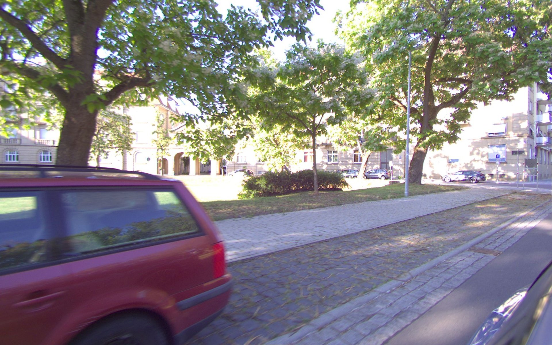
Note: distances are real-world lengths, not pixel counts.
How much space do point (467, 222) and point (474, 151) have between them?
37.2m

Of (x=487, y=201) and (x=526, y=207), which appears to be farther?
(x=487, y=201)

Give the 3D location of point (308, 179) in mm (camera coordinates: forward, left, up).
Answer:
(13874, -1758, -479)

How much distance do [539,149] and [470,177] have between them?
1429 cm

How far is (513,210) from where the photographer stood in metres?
10.3

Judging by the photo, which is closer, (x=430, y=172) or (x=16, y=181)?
(x=16, y=181)

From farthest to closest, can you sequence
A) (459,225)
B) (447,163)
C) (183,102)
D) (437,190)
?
(447,163) > (437,190) > (183,102) > (459,225)

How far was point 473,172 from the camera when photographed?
111 ft

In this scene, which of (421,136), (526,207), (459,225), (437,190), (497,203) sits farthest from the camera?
(421,136)

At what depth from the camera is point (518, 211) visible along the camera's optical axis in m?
9.95

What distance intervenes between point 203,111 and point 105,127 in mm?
42824

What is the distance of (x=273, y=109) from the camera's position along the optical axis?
11097mm

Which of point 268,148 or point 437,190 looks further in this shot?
point 268,148

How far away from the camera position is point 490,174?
3702cm

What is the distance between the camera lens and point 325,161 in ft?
167

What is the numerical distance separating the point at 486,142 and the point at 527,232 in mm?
37601

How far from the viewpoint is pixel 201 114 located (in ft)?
31.1

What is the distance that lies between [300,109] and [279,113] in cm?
91

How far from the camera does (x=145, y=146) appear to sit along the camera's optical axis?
58779mm

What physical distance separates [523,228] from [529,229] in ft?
0.61

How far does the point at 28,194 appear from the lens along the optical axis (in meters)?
1.62

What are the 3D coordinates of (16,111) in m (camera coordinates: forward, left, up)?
(10.06, 9.02, 1.95)

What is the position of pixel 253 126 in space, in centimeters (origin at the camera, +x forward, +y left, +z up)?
(911, 60, 132)
